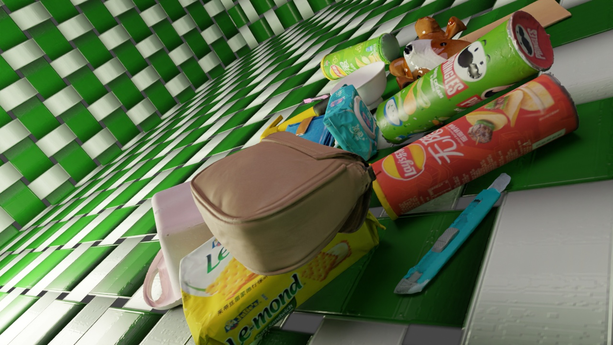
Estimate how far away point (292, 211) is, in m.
0.401
